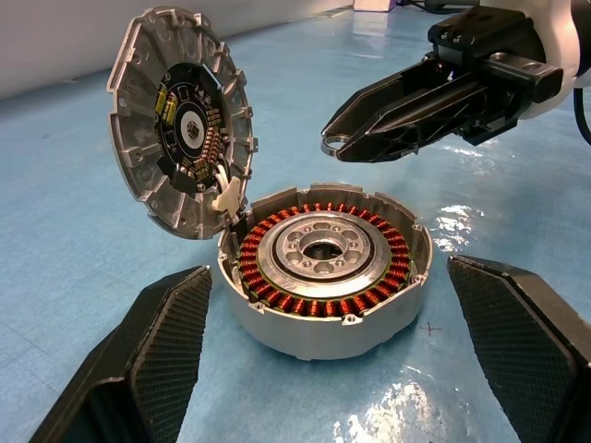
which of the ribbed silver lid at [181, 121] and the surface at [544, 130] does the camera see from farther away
The surface at [544, 130]
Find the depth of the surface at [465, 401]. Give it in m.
About 0.144 meters
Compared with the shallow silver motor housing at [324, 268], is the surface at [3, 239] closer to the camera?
No
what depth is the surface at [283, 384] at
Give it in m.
About 0.150 meters
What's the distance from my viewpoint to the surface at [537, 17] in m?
About 0.159 meters
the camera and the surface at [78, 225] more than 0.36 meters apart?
No
